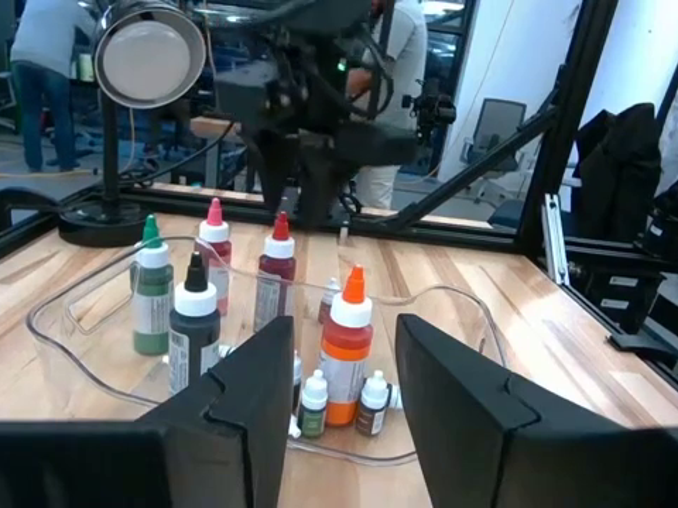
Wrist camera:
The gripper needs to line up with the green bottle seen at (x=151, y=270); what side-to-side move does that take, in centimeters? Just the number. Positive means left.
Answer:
13.6
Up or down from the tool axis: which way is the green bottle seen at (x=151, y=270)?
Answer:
down
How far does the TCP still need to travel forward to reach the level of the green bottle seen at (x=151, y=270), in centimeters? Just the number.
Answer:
24.4
